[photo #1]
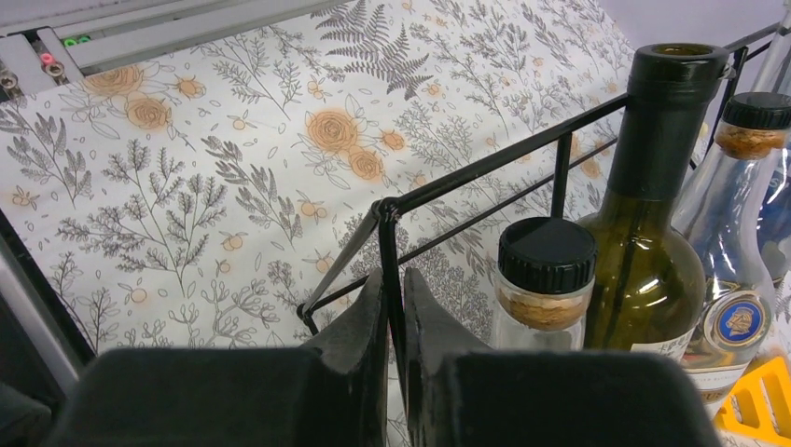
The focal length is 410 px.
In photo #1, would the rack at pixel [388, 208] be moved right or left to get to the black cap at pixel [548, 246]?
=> Right
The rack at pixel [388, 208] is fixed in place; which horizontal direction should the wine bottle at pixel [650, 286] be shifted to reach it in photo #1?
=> Left
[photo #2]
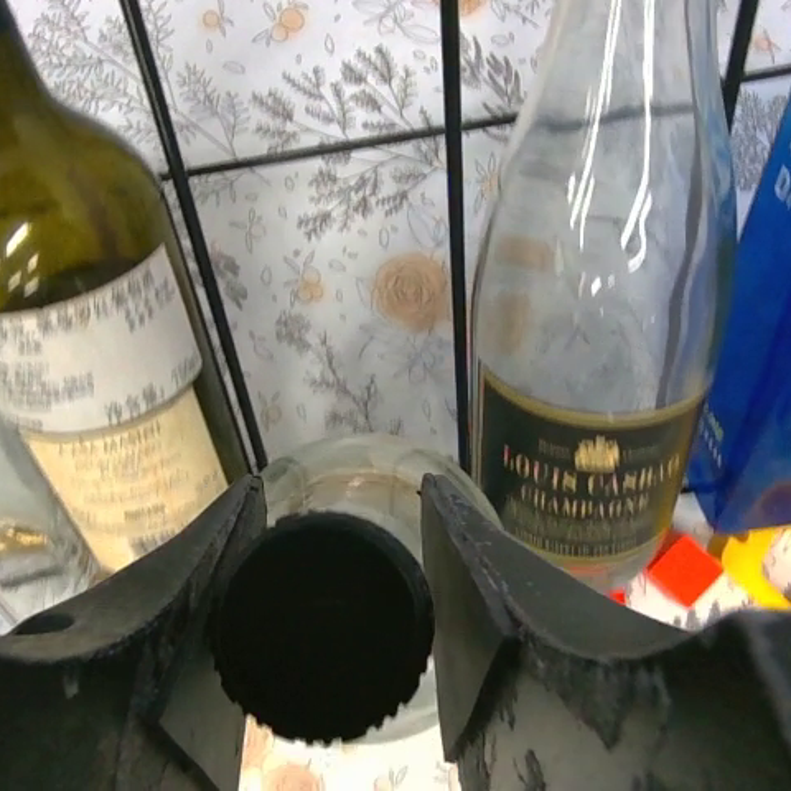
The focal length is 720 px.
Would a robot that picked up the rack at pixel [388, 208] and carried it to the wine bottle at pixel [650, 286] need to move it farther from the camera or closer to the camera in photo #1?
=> Farther
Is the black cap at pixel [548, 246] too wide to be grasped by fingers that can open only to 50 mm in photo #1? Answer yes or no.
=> No
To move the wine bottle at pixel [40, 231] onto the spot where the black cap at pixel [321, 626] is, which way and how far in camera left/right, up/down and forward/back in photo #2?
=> 77 mm to the right, 74 mm down and 92 mm back
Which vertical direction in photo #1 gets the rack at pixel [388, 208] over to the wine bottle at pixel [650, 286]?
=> Down
